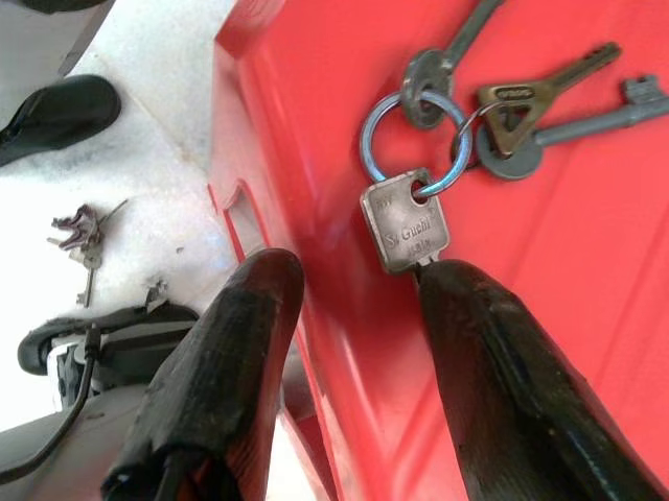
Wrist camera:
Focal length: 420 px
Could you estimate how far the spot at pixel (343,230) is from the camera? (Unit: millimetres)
110 mm

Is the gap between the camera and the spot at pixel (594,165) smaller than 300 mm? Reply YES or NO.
YES

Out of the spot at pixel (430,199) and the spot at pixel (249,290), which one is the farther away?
The spot at pixel (430,199)

